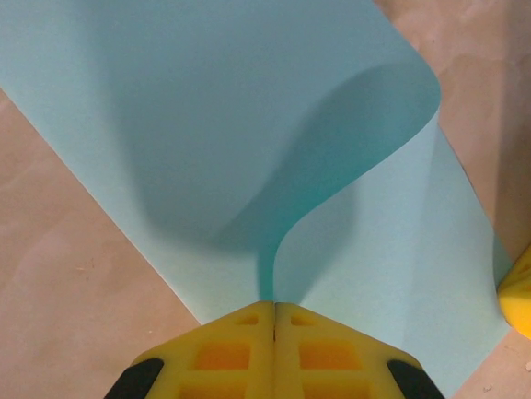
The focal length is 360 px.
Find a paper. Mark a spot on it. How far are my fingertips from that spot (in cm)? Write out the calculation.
Where the fingertips would meet: pixel (275, 321), depth ≈ 9.4 cm
Paper: pixel (225, 98), depth ≈ 9.8 cm
Ahead = object depth - fingertip depth = 9.8 - 9.4 = 0.4 cm
Right of the fingertips ≈ -1.3 cm
Down from the fingertips ≈ -5.9 cm
Straight-line distance = √(ahead² + right² + down²) = √(0.4² + (-1.3)² + (-5.9)²) = 6.1 cm
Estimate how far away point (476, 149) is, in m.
0.128
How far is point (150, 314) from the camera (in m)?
0.094
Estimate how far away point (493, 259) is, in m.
0.134
